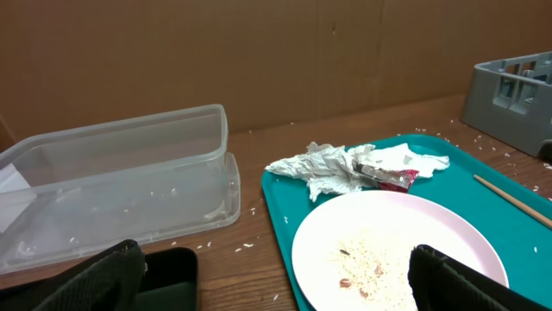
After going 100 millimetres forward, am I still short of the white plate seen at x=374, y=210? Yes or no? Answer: yes
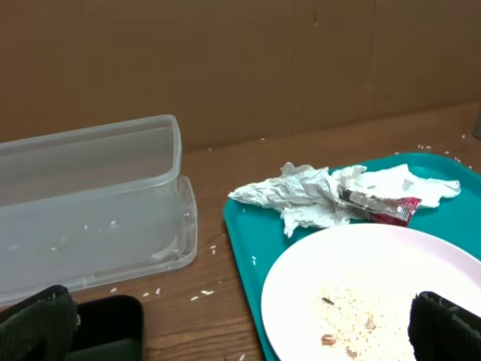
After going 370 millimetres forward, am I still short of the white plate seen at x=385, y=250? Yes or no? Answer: no
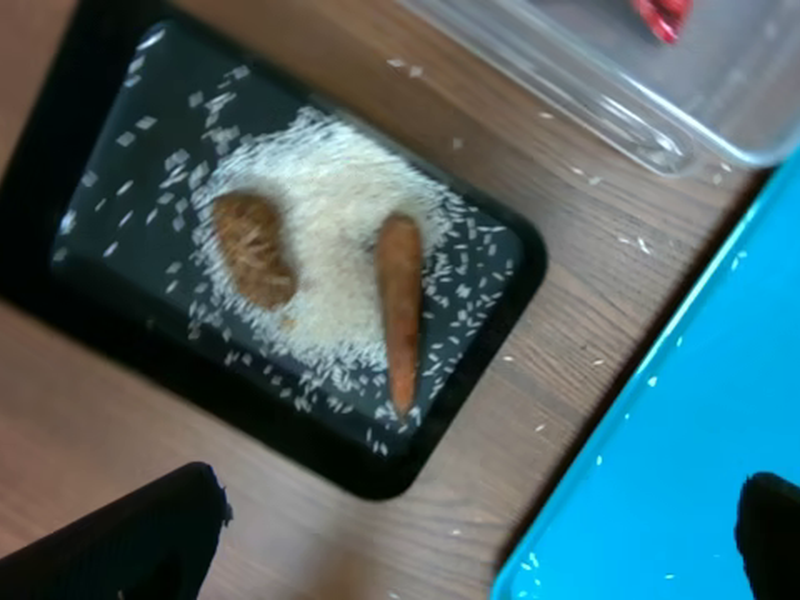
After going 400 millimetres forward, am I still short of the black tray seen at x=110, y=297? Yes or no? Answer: no
